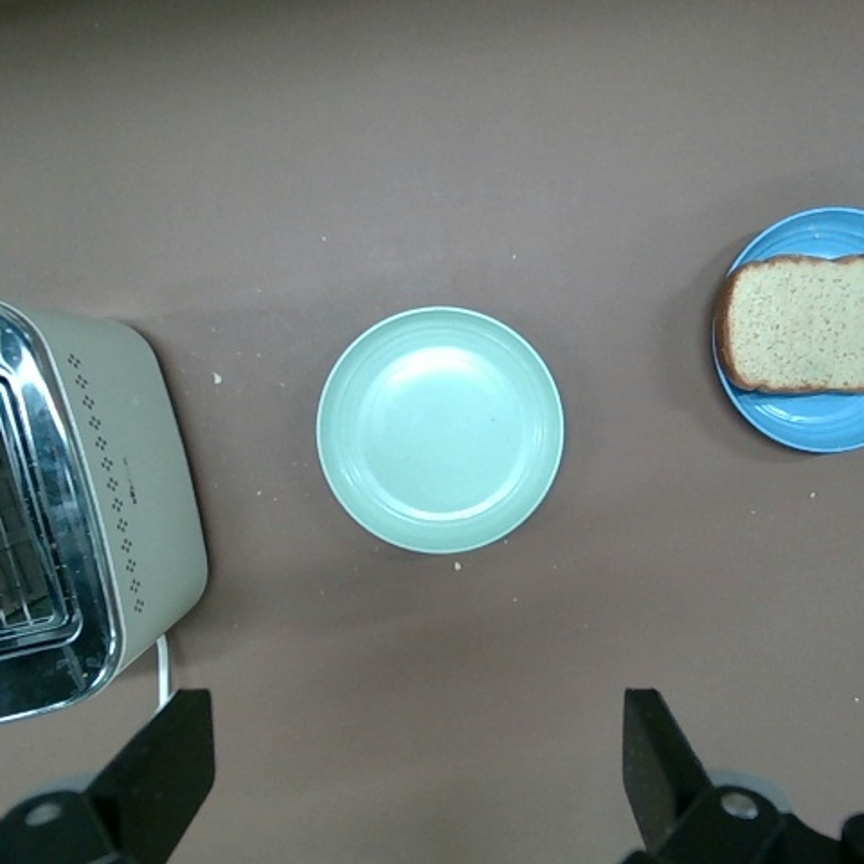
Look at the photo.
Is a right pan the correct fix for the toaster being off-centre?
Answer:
no
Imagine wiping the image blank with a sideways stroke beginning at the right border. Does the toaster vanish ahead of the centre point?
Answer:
no
